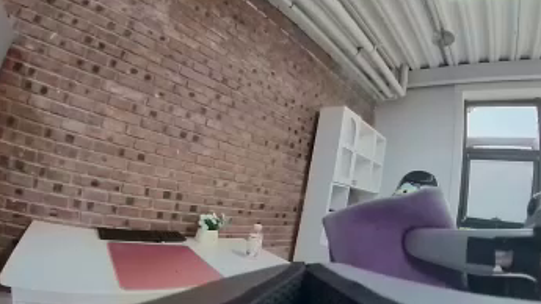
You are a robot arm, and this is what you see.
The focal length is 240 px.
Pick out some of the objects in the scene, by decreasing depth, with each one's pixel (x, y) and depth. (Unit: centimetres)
- white bookshelf: [345, 170]; 203.9 cm
- small potted plant: [209, 226]; 123.3 cm
- clear bottle: [254, 242]; 116.7 cm
- black keyboard: [108, 234]; 88.6 cm
- red desk mat: [137, 265]; 72.0 cm
- purple chair: [369, 235]; 20.6 cm

